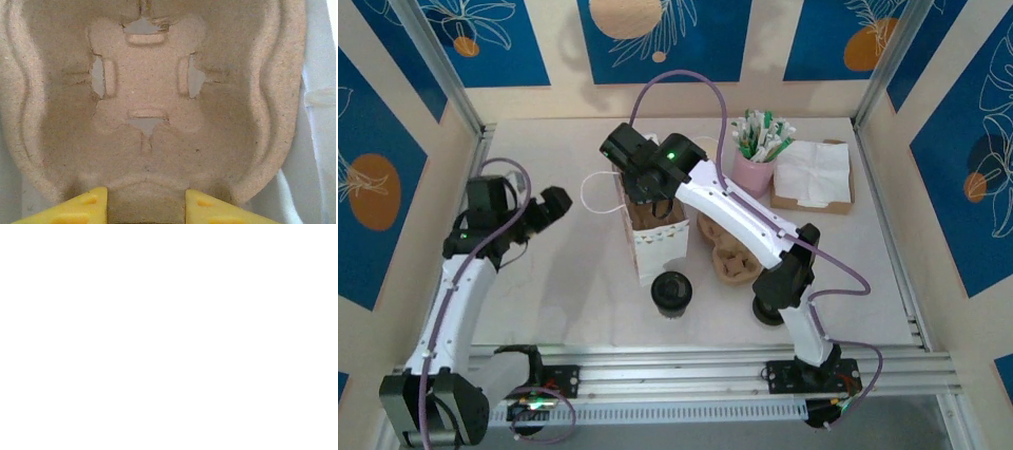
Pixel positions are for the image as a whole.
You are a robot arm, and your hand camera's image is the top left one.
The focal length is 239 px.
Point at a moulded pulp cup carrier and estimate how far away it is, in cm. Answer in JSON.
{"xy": [146, 92], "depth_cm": 11.9}
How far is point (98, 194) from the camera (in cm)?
8.5
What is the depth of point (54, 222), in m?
0.07
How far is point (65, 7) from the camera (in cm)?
9.3
